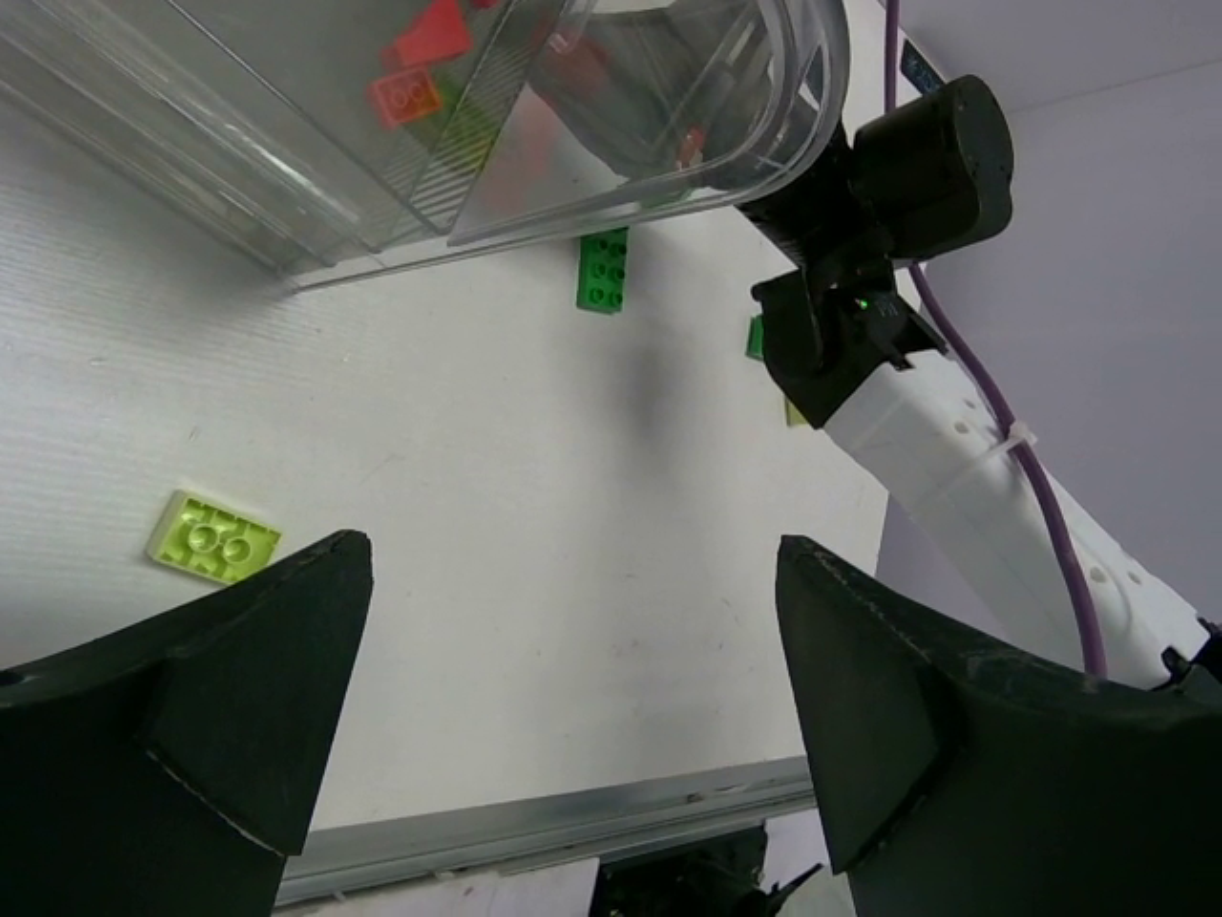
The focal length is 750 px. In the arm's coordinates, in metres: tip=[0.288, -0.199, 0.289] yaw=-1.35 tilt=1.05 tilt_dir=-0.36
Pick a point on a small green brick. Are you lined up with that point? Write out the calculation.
Small green brick: pixel (201, 539)
Spot straight below the gripper: (189, 469)
Offset right in the picture: about 0.000 m
Offset up in the picture: about -0.032 m
Picture right, in the arm's axes = (cos(yaw), sin(yaw)) = (cos(-1.35), sin(-1.35)) = (0.219, -0.976)
Picture up, in the arm's axes = (-sin(yaw), cos(yaw)) = (0.976, 0.219)
Move = offset right * picture right + offset up * picture up = 0.000 * (0.219, -0.976) + (-0.032) * (0.976, 0.219) = (-0.031, -0.007) m
Goal = tip + move = (0.288, -0.199) + (-0.031, -0.007) = (0.257, -0.206) m
Length of the move = sqrt((-0.031)^2 + (-0.007)^2) = 0.032 m
Lined up (within 0.02 m)? 0.032 >= 0.02, so no
